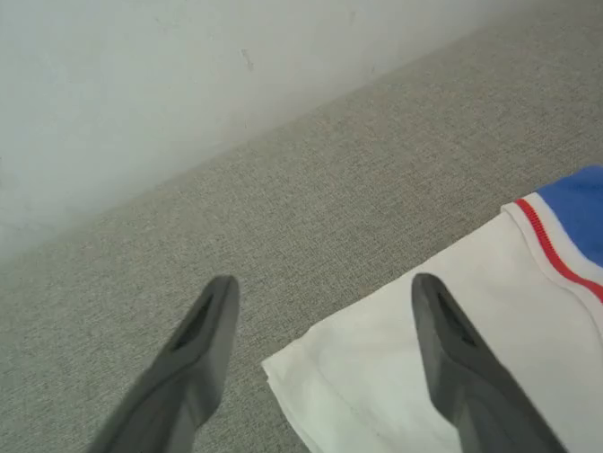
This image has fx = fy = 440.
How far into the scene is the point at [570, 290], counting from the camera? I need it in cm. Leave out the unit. 17
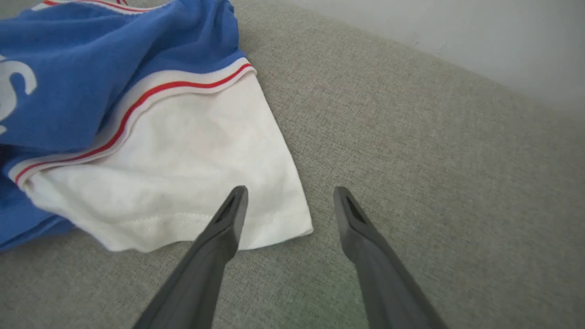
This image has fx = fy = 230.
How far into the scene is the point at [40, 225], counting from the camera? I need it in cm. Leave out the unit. 11
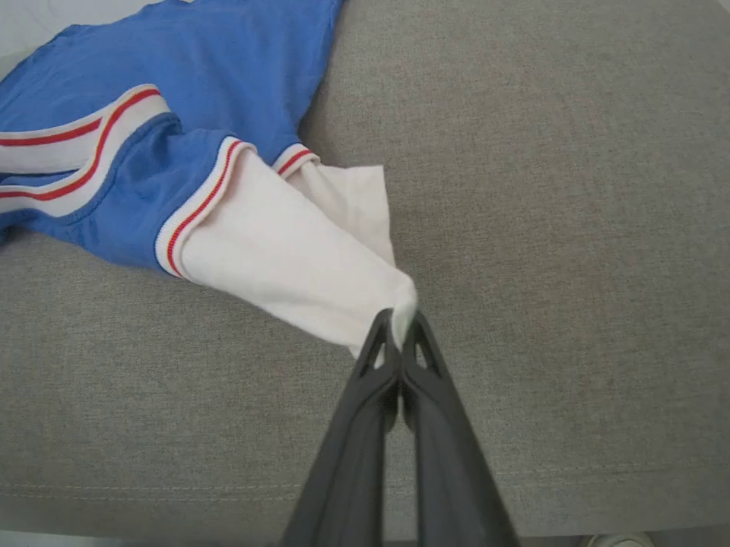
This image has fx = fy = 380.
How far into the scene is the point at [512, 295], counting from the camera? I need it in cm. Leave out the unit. 19
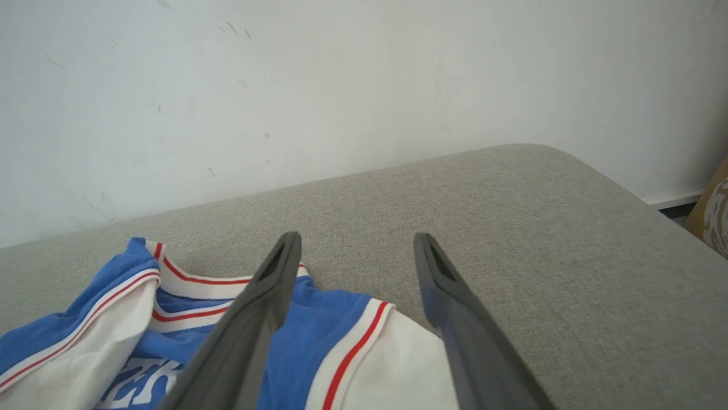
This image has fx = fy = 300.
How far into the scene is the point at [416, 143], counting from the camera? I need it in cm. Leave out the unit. 53
